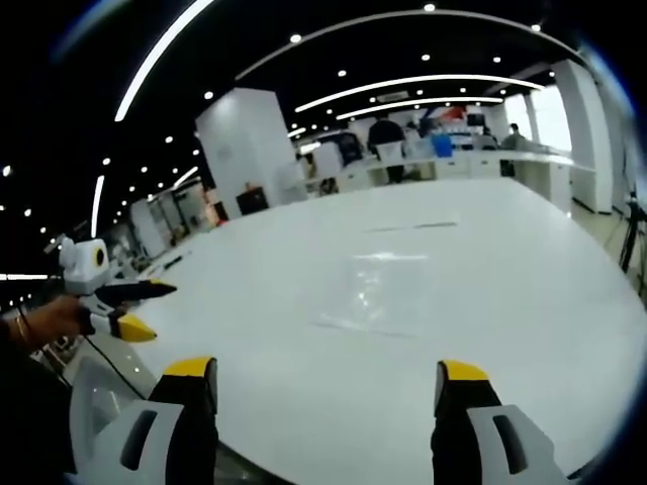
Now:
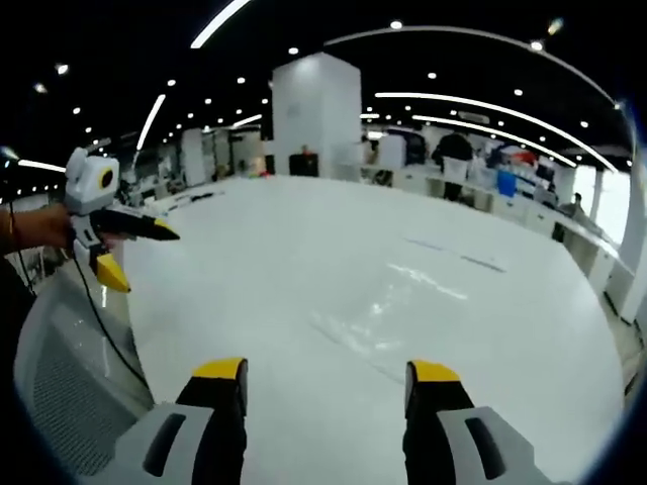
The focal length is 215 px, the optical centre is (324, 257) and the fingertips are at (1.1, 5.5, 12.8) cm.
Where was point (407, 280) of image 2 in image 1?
[376, 263]
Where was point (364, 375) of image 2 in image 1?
[370, 343]
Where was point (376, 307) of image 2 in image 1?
[358, 293]
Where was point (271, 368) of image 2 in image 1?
[286, 369]
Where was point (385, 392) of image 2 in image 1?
[394, 350]
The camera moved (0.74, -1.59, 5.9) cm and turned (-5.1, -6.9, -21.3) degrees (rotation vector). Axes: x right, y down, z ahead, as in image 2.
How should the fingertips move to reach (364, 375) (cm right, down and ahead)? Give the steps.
Same point in image 1: (370, 343)
Lens distortion: too large to triangulate
Estimated depth ≈ 20.2 cm
Right of the camera ≈ 4.3 cm
Down from the camera ≈ 12.6 cm
Offset = (right, down, depth) - fingertips = (4.3, 12.6, 20.2) - (1.1, 5.5, 12.8) = (3.2, 7.1, 7.4) cm
Between the fingers? no
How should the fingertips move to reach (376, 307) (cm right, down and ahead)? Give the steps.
Same point in image 1: (358, 293)
Lens distortion: small
With the camera's turn undone = (358, 293) rotated by (5.1, 6.9, 21.3) degrees = (372, 289)
Disparity in y = 289 - 307 = -18 px
Pixels from centre = 289 - 257 = 32 px
Depth = (focal length × move down - pixels from centre × move ahead) / disparity = (215 × (-1.59) - 32 × 5.9) / (-18) = (-341.85 - 188.8) / (-18) = -530.65 / (-18) = 29.5 cm
Right of the camera ≈ 7.4 cm
Down from the camera ≈ 7.2 cm
Offset = (right, down, depth) - fingertips = (7.4, 7.2, 29.5) - (1.1, 5.5, 12.8) = (6.3, 1.7, 16.7) cm
Between the fingers? no
